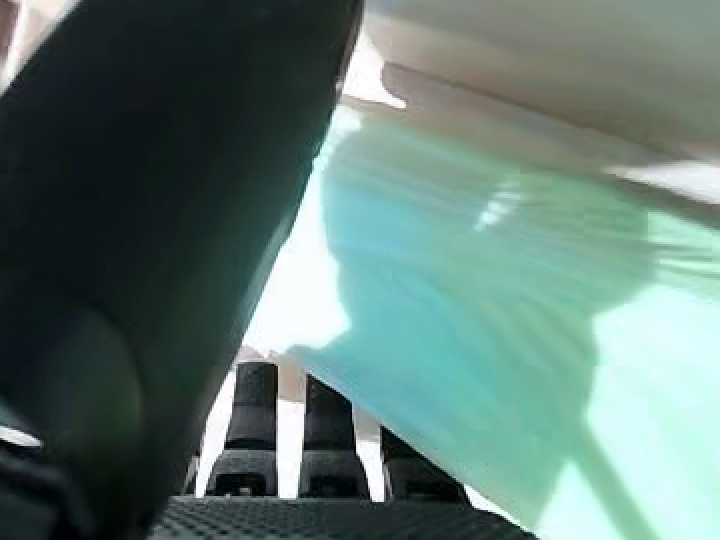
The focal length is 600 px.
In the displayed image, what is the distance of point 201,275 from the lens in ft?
0.205

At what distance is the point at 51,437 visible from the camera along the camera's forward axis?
4.8 centimetres

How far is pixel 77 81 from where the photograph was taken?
0.214 feet

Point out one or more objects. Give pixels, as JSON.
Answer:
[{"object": "cabbage", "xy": [647, 395]}]

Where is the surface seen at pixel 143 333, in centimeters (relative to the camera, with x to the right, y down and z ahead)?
(-2.1, 0.6, 5.6)

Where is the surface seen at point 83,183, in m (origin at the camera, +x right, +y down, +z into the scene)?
(-0.028, -0.009, 0.059)

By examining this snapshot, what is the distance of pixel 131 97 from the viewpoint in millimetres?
66

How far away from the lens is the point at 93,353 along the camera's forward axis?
0.171 feet

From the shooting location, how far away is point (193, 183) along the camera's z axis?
2.54 inches

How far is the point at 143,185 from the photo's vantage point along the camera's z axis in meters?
0.061

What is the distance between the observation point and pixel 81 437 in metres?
0.050
